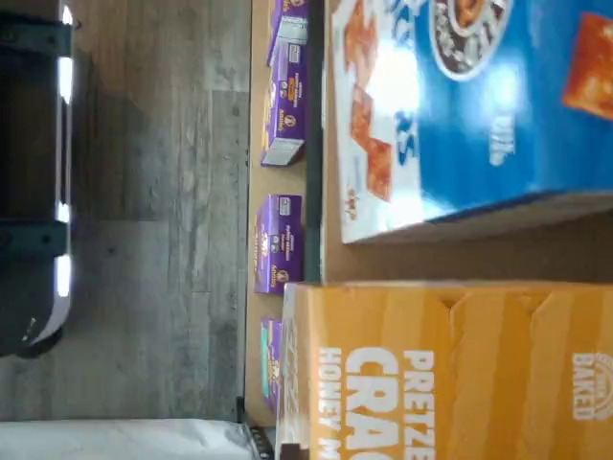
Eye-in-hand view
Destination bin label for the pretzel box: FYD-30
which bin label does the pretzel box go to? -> bin FYD-30
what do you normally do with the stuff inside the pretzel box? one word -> Eat
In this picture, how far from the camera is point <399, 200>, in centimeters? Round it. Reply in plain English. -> The z-distance from the camera to point <399, 200> is 25 centimetres.
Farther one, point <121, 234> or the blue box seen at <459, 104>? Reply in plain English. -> Of point <121, 234> and the blue box seen at <459, 104>, the one sitting further away is point <121, 234>.
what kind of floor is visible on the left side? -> It's a grey-brown wood-plank style floor.
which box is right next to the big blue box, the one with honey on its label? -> the orange pretzel crackers box
